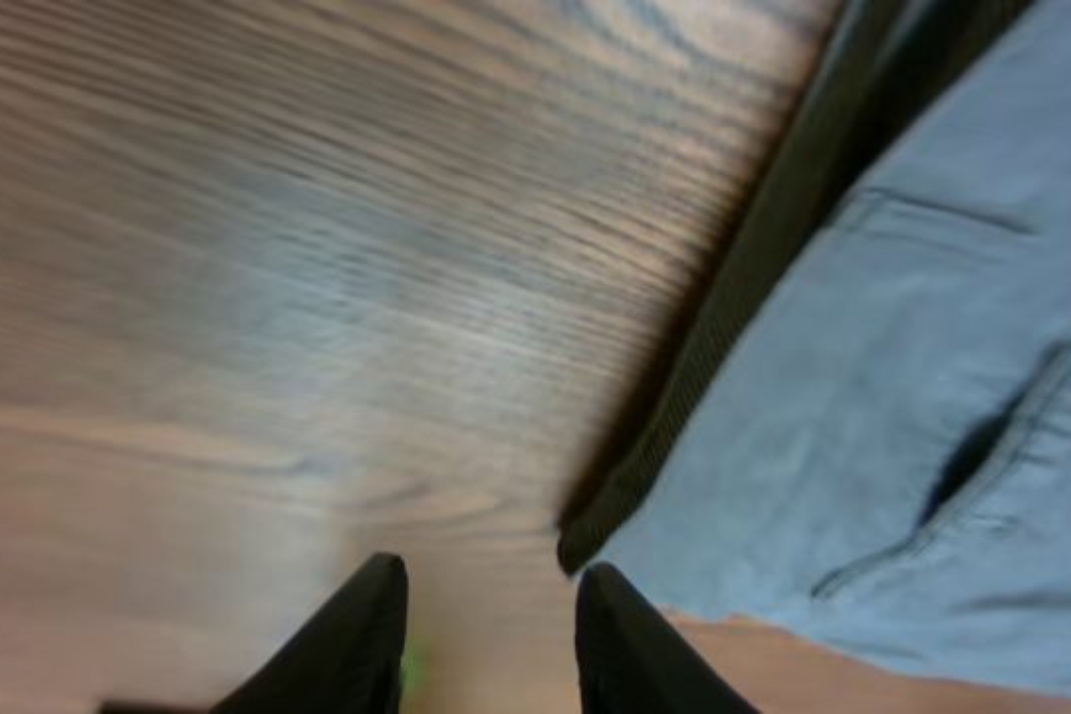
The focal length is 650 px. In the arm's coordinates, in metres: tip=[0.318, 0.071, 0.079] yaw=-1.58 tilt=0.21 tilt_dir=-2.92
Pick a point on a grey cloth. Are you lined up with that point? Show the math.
Grey cloth: pixel (883, 508)
Where the gripper would land: (476, 274)
Gap right in the image ~ 0.149 m
Gap up in the image ~ -0.103 m
Image right, in the arm's axes = (cos(yaw), sin(yaw)) = (cos(-1.58), sin(-1.58)) = (-0.009, -1.000)
Image up, in the arm's axes = (-sin(yaw), cos(yaw)) = (1.000, -0.009)
Move = gap right * image right + gap up * image up = 0.149 * (-0.009, -1.000) + (-0.103) * (1.000, -0.009) = (-0.104, -0.148) m
Goal = tip + move = (0.318, 0.071) + (-0.104, -0.148) = (0.214, -0.077) m
Distance to move = sqrt((-0.104)**2 + (-0.148)**2) = 0.181 m
Lined up (within 0.02 m)? 0.181 >= 0.02, so no
